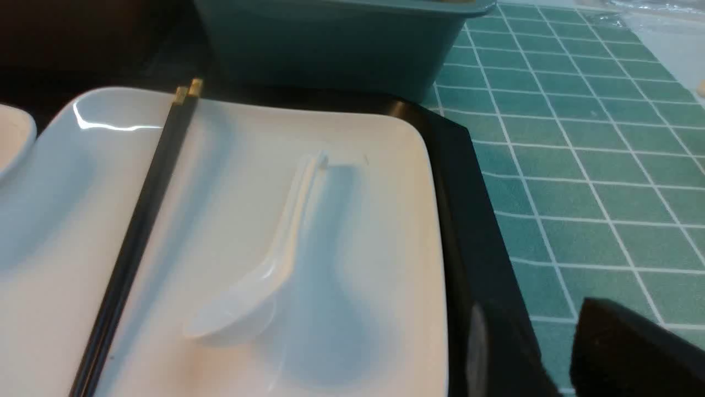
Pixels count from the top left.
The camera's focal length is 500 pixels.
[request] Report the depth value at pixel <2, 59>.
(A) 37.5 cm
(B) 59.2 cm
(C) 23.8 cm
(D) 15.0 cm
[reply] (A) 37.5 cm
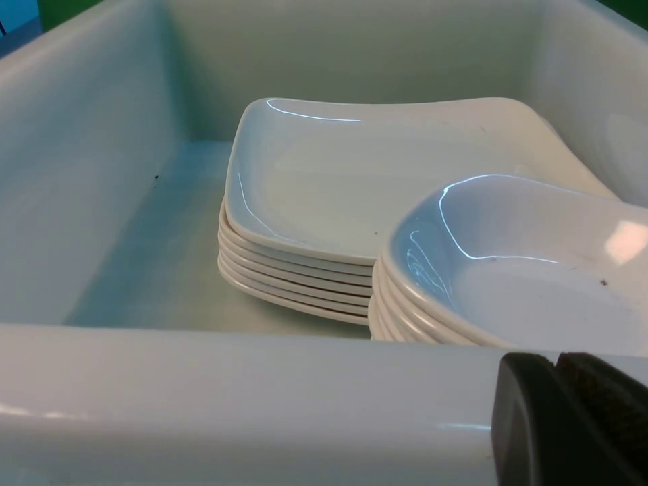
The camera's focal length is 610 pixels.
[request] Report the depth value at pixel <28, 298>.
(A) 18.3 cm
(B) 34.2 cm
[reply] (B) 34.2 cm
